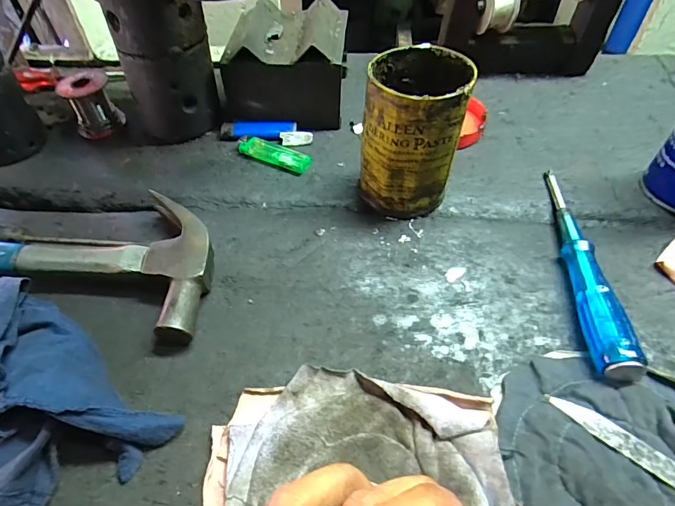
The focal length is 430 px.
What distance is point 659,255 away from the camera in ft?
1.179

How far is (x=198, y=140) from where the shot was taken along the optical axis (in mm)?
453

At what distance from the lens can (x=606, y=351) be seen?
0.926ft

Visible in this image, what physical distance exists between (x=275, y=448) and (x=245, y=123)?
33.0cm

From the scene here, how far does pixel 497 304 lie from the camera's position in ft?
1.073

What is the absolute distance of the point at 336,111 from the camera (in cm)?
44.8

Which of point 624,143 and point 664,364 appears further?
point 624,143

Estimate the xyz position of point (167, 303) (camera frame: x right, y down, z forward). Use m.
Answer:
(-0.123, 0.037, 0.300)

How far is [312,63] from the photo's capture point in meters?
0.410

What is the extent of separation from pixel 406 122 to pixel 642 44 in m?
0.621

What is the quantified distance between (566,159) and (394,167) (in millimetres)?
197

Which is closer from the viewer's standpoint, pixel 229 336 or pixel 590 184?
pixel 229 336

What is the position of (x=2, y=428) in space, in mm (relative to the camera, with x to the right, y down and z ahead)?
(-189, 99, 224)

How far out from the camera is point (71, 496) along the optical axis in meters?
0.237

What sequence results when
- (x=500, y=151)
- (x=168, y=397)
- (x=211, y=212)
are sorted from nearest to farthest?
(x=168, y=397), (x=211, y=212), (x=500, y=151)

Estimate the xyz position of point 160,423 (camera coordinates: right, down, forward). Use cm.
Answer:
(-10.9, 10.4, 25.3)

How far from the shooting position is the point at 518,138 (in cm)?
45.7

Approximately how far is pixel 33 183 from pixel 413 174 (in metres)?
0.391

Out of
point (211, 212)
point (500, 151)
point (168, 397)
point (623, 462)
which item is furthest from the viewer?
point (500, 151)

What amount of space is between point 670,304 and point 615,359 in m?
0.086

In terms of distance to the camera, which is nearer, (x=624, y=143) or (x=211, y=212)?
(x=211, y=212)

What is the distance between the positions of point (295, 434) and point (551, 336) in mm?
187

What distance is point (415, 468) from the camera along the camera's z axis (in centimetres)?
24.6
